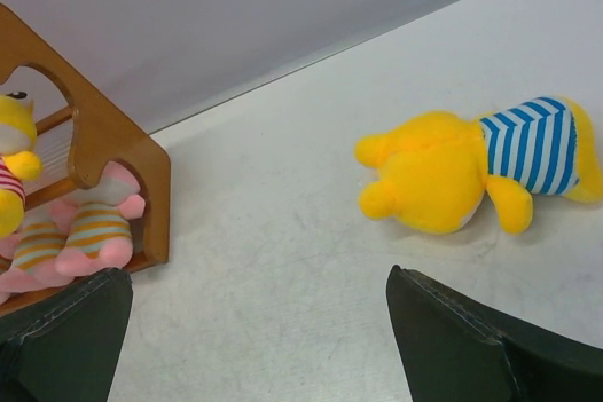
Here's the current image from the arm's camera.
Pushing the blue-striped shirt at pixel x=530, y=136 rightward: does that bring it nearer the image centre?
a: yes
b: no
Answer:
b: no
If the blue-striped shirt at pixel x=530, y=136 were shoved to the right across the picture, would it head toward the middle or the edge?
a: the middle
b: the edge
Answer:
b: the edge
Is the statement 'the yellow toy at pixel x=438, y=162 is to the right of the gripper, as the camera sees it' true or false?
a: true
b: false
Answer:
a: true
